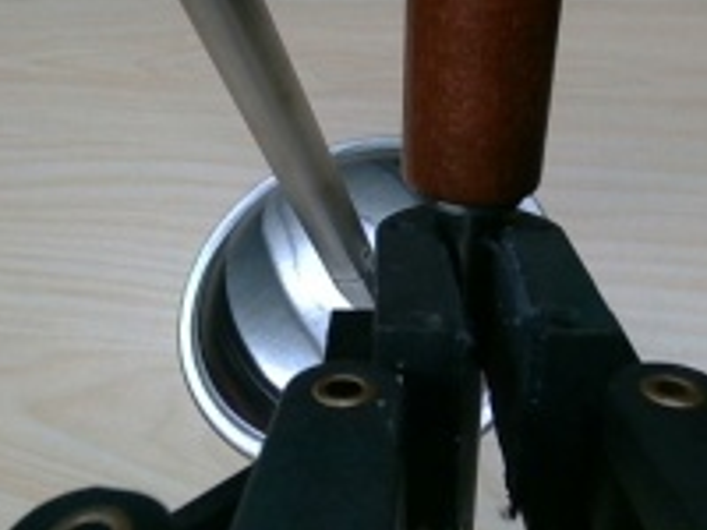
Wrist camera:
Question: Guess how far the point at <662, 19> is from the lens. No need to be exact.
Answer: Close to 33 centimetres.

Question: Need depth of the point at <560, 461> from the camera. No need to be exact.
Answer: Somewhere near 8 centimetres.

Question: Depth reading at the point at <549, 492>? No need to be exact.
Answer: It's 8 centimetres away.

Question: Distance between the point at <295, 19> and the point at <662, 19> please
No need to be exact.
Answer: Straight line: 18 centimetres.

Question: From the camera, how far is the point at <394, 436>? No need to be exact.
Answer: It's 7 centimetres away.

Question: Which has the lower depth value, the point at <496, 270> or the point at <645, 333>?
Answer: That's the point at <496, 270>.

